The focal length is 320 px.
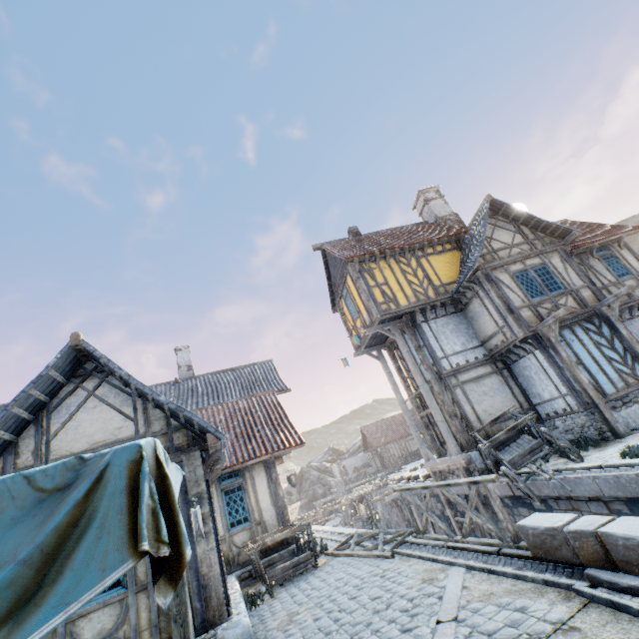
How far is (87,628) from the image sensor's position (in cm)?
524

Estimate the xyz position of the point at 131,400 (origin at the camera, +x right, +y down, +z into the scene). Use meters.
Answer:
(-4.34, 1.88, 7.36)

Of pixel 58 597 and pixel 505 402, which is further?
pixel 505 402

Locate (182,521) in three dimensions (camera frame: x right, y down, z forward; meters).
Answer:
(-1.54, 2.27, 3.59)

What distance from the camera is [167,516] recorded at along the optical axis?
140 inches

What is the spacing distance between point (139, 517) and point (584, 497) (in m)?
9.69

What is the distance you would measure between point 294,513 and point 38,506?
4702cm

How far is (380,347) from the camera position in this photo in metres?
16.7

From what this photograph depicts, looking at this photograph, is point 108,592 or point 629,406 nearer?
point 108,592

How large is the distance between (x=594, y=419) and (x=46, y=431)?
15207mm

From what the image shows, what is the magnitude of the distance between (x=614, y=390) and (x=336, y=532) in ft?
35.9

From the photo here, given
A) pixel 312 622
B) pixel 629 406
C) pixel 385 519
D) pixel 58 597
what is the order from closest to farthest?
1. pixel 58 597
2. pixel 312 622
3. pixel 629 406
4. pixel 385 519

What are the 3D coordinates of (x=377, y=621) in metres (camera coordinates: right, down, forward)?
(0.84, 4.35, 4.61)

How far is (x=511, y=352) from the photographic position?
12875 millimetres

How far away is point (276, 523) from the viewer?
11.0m

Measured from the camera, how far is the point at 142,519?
123 inches

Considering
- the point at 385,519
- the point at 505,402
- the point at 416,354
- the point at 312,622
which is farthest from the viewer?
the point at 385,519

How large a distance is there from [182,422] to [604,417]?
493 inches

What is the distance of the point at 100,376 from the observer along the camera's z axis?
742cm

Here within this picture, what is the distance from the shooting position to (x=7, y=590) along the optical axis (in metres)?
2.76

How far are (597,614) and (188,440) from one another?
7.04 meters

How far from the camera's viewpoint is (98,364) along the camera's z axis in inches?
297
